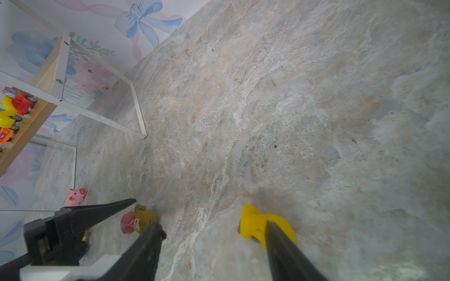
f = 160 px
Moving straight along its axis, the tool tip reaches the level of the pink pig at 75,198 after 8.8 in.
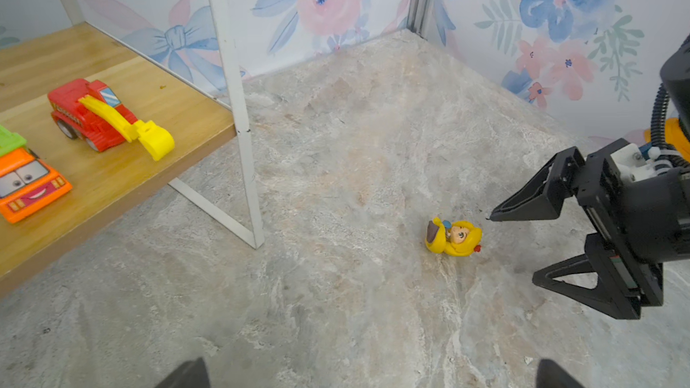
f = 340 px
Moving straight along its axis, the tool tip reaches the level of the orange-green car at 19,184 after 3.7 in.
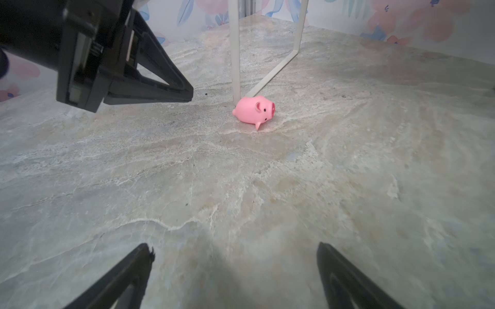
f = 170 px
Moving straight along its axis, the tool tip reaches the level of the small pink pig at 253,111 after 5.6 in.
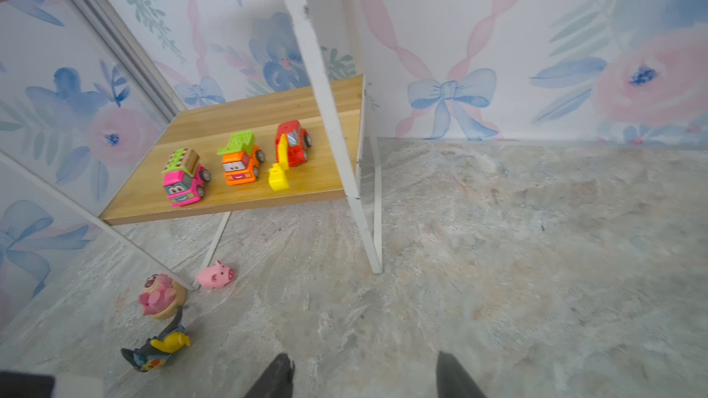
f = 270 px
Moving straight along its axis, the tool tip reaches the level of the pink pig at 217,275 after 9.9 in.
